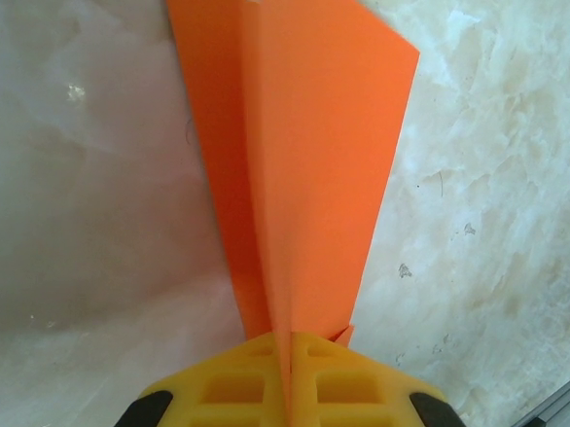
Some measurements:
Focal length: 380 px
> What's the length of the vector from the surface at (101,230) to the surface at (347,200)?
8.3 cm.
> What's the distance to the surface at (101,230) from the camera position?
9.5 cm.
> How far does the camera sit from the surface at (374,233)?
15.8 cm.
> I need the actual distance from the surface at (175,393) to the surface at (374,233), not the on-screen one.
11.2 cm.
